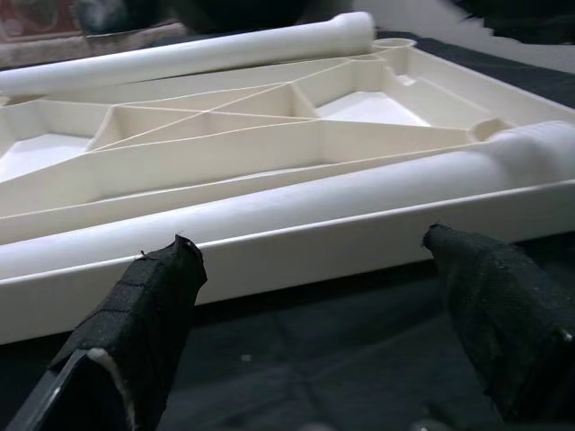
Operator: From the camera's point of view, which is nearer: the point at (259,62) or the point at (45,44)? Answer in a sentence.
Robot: That would be the point at (259,62).
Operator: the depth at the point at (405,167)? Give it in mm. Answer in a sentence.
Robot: The point at (405,167) sits about 158 mm away.
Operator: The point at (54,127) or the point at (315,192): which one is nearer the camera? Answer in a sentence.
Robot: That's the point at (315,192).
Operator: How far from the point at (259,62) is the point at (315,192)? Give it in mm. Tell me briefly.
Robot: About 278 mm, straight-line.
